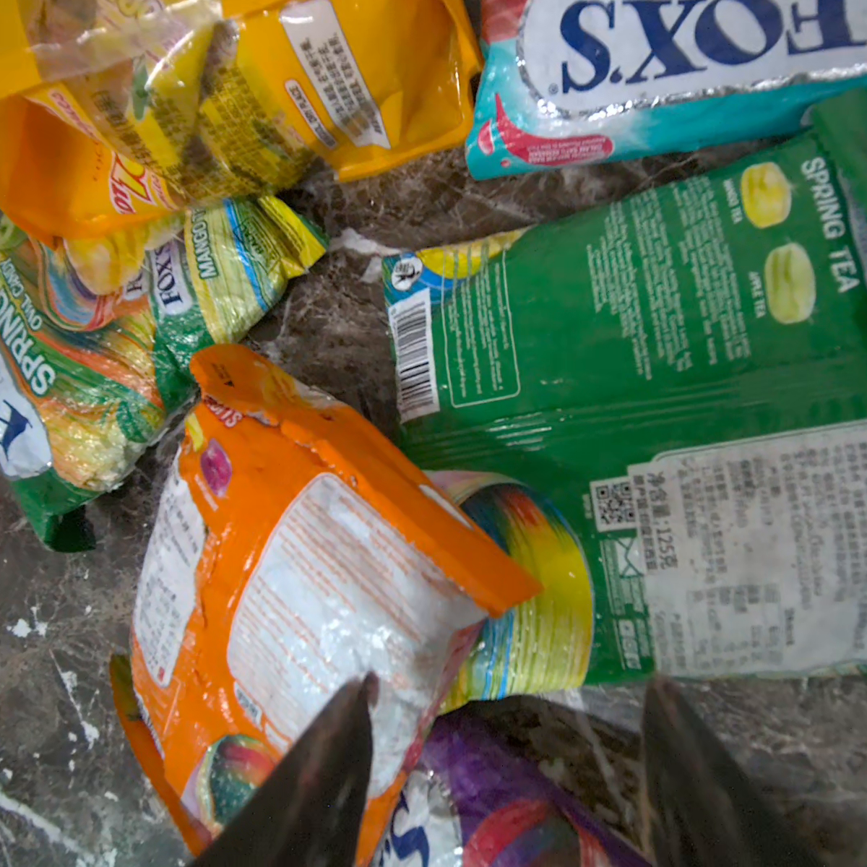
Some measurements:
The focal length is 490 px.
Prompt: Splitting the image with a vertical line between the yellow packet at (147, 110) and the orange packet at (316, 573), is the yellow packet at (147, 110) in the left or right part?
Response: left

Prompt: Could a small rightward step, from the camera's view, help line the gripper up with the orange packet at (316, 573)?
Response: no

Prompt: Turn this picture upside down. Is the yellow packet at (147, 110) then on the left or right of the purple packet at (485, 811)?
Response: right

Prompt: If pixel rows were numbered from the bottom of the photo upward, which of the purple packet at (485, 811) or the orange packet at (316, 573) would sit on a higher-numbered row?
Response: the orange packet

